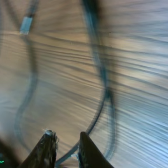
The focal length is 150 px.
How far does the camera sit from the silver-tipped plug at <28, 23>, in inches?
8.5 in, roughly.
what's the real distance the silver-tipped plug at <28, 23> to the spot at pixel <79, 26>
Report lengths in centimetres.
Approximately 10.0 cm.
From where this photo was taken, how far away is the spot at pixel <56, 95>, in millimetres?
220 mm or so.
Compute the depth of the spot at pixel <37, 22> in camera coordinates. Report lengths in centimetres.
Estimated at 20.3 cm.
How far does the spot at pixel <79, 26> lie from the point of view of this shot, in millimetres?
Its depth is about 161 mm.
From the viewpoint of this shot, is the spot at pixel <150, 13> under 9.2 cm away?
No
